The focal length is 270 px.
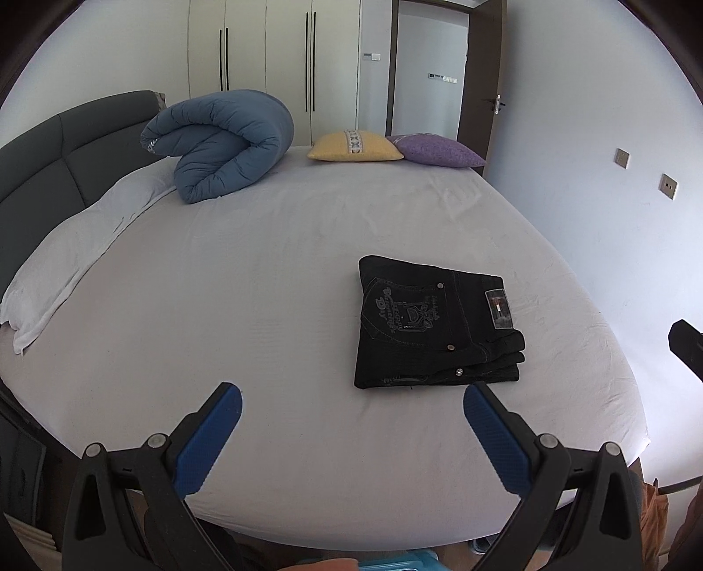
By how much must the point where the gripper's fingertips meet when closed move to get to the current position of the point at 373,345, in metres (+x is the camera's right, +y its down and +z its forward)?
(0.033, 0.023, 0.232)

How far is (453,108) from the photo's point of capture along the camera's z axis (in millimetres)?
2116

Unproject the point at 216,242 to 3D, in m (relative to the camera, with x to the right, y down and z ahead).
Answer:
(-0.317, -0.144, 0.581)

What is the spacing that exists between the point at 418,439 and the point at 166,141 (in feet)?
3.69

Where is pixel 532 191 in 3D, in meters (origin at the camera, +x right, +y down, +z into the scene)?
(1.208, -0.735, 1.370)

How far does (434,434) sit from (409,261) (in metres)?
0.34

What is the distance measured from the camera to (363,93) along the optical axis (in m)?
1.77

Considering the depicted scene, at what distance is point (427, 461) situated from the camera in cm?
25.6

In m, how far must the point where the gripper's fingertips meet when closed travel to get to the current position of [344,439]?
0.19

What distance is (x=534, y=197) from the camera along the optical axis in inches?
53.79

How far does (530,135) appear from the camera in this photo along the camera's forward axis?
1241 millimetres

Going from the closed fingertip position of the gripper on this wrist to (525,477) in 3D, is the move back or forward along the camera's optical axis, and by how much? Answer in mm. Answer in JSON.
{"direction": "back", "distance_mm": 74}

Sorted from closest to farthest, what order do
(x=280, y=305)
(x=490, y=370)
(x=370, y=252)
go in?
1. (x=490, y=370)
2. (x=280, y=305)
3. (x=370, y=252)

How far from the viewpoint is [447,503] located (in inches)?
8.53

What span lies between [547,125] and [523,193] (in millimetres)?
538

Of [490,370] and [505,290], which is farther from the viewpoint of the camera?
[505,290]

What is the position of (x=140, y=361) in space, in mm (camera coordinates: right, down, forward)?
(-341, 95, 338)

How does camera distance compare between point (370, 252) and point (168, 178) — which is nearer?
point (370, 252)

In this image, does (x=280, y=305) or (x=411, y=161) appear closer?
(x=280, y=305)

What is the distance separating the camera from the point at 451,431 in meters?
0.28

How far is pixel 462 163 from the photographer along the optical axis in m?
1.01

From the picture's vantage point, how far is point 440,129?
90.13 inches

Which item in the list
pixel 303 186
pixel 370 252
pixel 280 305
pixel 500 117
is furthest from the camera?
pixel 500 117

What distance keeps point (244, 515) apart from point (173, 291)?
0.43 m

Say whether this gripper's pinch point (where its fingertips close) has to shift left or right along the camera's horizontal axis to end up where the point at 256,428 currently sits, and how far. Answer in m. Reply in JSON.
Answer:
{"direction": "left", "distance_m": 0.108}

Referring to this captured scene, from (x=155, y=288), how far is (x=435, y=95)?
286.6 cm

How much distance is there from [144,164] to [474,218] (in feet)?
5.23
